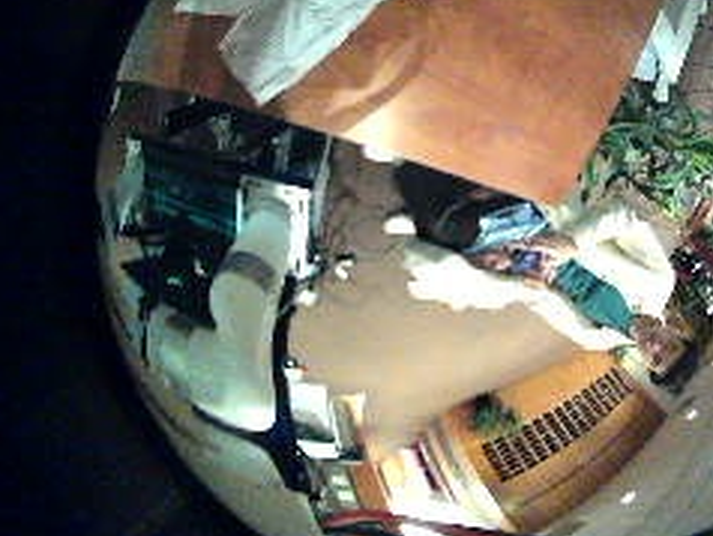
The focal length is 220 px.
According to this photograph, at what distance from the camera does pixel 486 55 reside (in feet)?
0.580

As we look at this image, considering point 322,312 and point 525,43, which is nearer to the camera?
point 525,43

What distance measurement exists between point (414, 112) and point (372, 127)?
5.9 centimetres

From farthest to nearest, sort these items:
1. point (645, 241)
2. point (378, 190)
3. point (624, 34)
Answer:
1. point (378, 190)
2. point (645, 241)
3. point (624, 34)

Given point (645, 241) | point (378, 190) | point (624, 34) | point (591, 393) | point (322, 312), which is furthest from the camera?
point (591, 393)

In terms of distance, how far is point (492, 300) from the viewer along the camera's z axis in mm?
575

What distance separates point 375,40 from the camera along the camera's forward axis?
200 mm

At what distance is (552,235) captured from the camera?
1.585ft

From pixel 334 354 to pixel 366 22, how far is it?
92.26 inches

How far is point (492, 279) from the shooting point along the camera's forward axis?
518 millimetres

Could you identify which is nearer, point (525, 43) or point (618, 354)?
point (525, 43)

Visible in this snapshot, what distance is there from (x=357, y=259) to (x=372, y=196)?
16.67 inches

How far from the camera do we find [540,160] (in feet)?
0.853

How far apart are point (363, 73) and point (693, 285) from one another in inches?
279.49

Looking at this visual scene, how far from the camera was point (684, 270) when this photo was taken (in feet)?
4.158

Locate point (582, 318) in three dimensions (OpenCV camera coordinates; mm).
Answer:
(753, 260, 549)

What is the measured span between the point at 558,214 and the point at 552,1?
614 millimetres

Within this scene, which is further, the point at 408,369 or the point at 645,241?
the point at 408,369

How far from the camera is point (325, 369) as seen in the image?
8.211 ft

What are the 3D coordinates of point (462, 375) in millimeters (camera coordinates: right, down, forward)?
(1271, 1593, 2961)

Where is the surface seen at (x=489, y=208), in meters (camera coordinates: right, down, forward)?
(0.361, -0.162, 0.547)

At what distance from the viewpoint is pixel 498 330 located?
2.215 metres

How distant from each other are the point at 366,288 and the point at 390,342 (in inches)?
30.28
